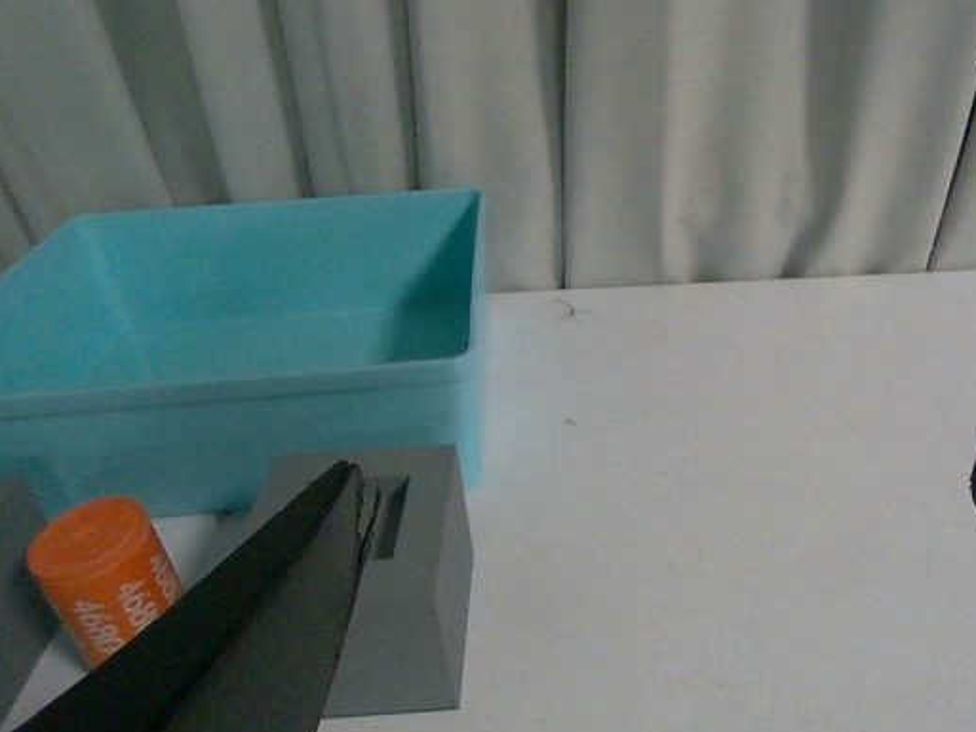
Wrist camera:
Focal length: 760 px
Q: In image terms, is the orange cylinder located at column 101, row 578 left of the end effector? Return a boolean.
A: true
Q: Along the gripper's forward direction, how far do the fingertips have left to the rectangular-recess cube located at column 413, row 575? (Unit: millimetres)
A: That'd be 131 mm.
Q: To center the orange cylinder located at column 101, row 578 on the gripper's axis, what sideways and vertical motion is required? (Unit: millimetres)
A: The alignment correction needed for the orange cylinder located at column 101, row 578 in the end effector's frame is 208 mm left and 190 mm down.
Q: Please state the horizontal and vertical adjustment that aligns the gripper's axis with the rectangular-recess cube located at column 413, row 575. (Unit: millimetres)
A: The gripper should go 74 mm left and 179 mm down.
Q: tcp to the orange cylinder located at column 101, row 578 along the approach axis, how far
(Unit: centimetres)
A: Something like 13.7 cm.
